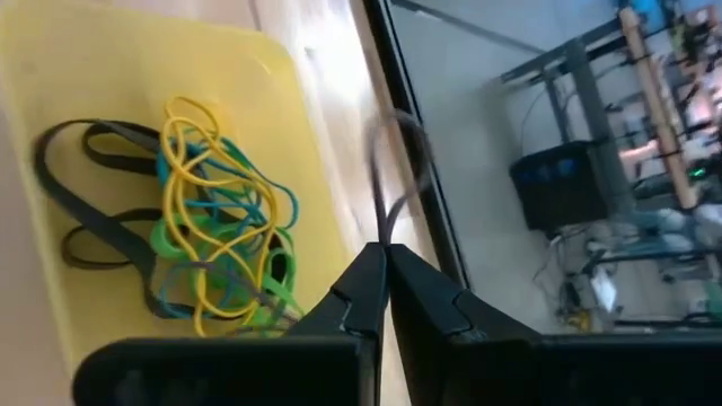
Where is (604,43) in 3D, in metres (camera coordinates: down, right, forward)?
(-1.060, 1.647, 2.438)

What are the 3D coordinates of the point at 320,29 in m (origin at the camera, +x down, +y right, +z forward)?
(-0.153, -0.034, 0.326)

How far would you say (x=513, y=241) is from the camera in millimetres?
2279

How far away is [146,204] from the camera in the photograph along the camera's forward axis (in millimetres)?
199

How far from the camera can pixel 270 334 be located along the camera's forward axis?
8.32 inches

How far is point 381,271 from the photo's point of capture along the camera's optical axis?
8.5 cm

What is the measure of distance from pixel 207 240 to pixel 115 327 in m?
0.061

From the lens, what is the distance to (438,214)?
1.185 feet

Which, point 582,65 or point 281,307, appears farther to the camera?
point 582,65

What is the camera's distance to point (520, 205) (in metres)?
2.466

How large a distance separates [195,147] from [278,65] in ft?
0.400

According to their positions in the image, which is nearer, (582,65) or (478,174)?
(478,174)

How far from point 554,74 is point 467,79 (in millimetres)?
885

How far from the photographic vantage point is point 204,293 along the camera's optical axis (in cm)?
18.7

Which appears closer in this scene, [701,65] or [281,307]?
[281,307]

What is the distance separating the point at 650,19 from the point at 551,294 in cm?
190.6

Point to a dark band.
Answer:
(388,169)

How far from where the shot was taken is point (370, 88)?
0.354 m
